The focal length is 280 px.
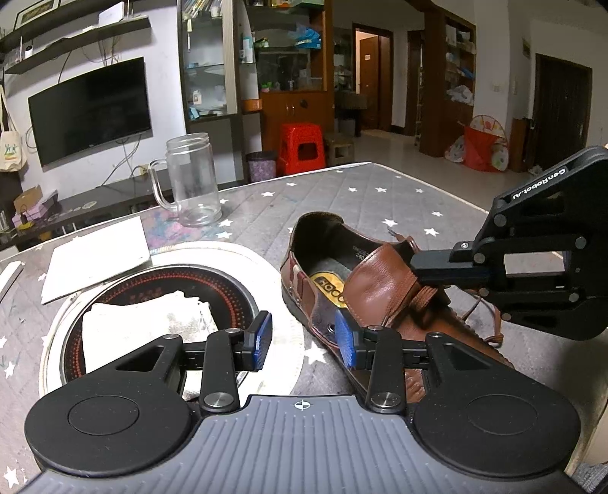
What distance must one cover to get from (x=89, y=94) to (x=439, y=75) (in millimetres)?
3853

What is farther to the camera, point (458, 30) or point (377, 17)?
point (377, 17)

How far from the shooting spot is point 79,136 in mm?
1579

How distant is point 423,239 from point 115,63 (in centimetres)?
238.5

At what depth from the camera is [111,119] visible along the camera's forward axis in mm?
1654

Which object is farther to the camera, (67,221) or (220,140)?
(220,140)

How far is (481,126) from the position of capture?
306.3 cm

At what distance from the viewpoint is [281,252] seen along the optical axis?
37.1 cm

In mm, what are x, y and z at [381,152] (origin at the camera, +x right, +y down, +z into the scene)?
(1022, -1268, 3447)

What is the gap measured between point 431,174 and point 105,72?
3.20 m

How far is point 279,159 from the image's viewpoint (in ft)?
7.58

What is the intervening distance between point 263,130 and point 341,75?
2.49 m

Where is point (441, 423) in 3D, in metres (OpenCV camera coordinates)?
(0.031, 0.039, 0.049)

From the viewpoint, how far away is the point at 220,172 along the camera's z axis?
2234 mm

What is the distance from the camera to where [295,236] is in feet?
0.85

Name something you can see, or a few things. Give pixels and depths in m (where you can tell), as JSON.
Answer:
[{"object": "round cooktop ring", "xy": [266, 262]}, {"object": "glass mug", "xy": [194, 182]}, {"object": "white cloth", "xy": [148, 323], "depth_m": 0.240}, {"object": "brown leather shoe", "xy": [380, 281], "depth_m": 0.184}]

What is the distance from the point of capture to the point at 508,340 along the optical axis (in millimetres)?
223

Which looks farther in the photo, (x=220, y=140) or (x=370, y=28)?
(x=370, y=28)
